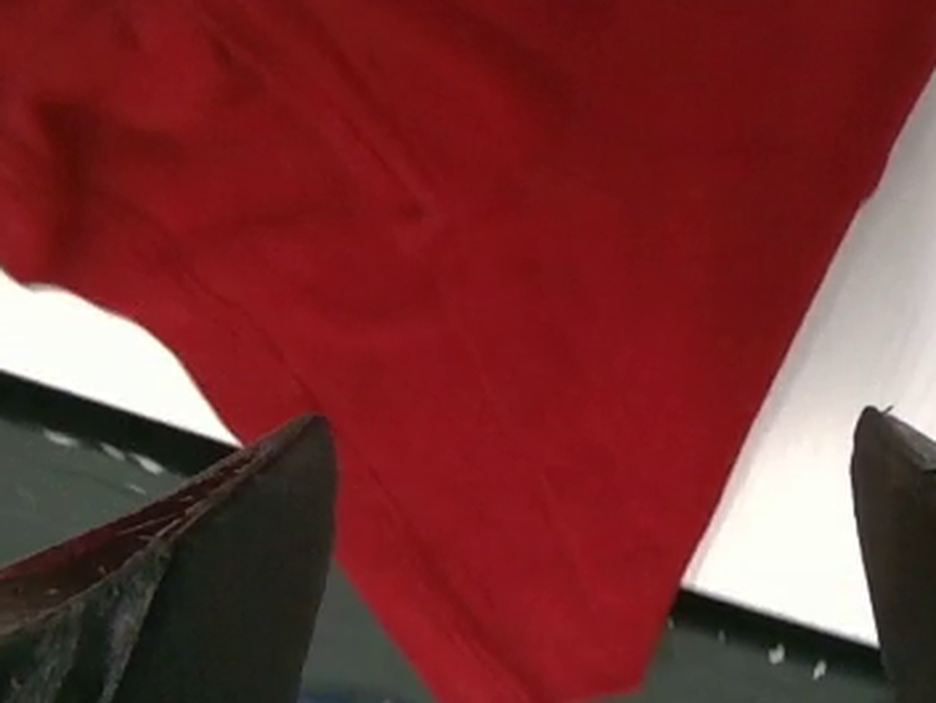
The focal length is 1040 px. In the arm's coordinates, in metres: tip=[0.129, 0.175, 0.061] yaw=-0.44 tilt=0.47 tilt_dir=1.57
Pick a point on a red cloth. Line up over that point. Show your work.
Red cloth: pixel (438, 30)
Where the gripper would land: (663, 270)
Gap right in the picture: about -0.041 m
Gap up in the picture: about 0.043 m
Picture right, in the arm's axes = (cos(yaw), sin(yaw)) = (cos(-0.44), sin(-0.44)) = (0.905, -0.426)
Picture up, in the arm's axes = (-sin(yaw), cos(yaw)) = (0.426, 0.905)
Move = gap right * picture right + gap up * picture up = -0.041 * (0.905, -0.426) + 0.043 * (0.426, 0.905) = (-0.019, 0.056) m
New position = tip + move = (0.129, 0.175) + (-0.019, 0.056) = (0.110, 0.231) m
Distance to move = sqrt((-0.019)^2 + 0.056^2) = 0.059 m
Lined up already (within 0.02 m)? 0.059 >= 0.02, so no
